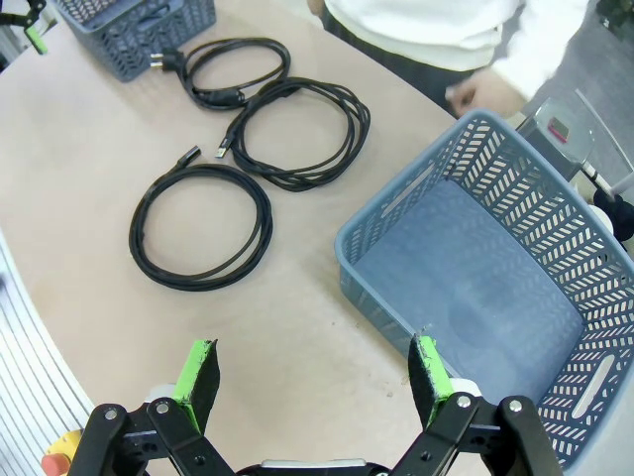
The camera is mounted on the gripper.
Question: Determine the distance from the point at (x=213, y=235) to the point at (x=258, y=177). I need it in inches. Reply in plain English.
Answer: Just about 3.5 in.

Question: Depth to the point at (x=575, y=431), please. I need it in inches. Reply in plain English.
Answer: Estimated at 9.8 in.

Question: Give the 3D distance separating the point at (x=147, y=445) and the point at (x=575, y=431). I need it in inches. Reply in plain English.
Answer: Looks like 14.1 in.

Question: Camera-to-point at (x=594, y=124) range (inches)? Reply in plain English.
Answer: Roughly 61.0 in from the viewpoint.

